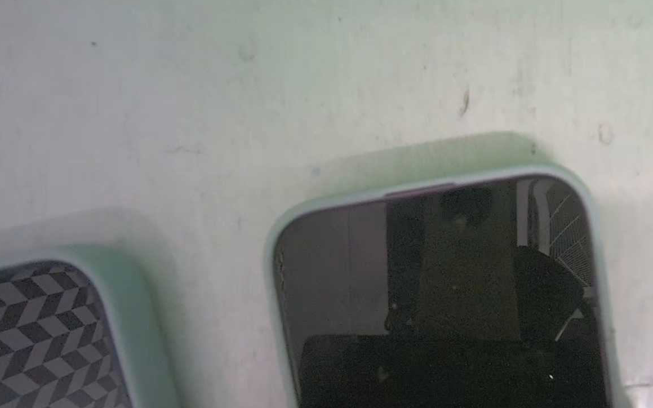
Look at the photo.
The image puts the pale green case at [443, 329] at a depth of 7.7 cm.
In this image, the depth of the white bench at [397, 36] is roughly 8.6 cm.
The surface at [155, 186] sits 10.4 cm from the camera.
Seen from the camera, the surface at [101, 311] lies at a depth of 10.2 cm.
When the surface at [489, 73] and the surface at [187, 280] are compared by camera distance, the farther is the surface at [187, 280].
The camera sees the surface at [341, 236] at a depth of 8.4 cm.
